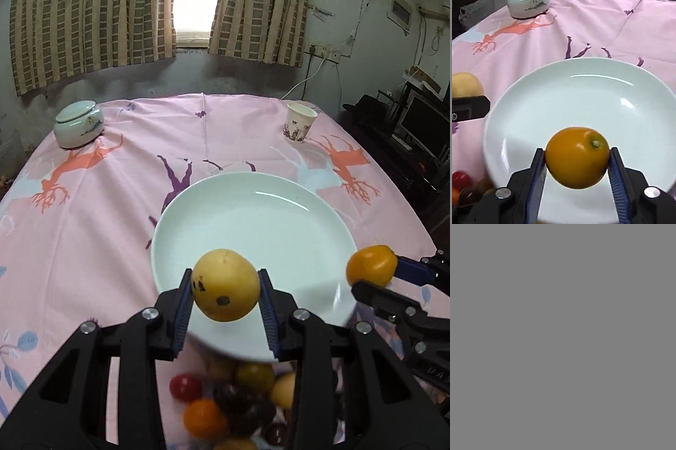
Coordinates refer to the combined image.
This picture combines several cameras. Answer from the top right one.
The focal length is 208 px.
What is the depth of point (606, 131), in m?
0.266
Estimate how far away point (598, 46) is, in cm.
41.8
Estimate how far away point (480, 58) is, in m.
0.441
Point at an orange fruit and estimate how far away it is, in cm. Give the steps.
Pixel: (577, 157)
Edge pixels: (545, 156), (608, 159)
Size in pixels = sqrt((608 - 545)^2 + (159 - 156)^2) = 63 px
Real size ≈ 3.5 cm
Distance from the camera = focal length * real size / size in pixels = 208 * 3.5 / 63 = 11.6 cm
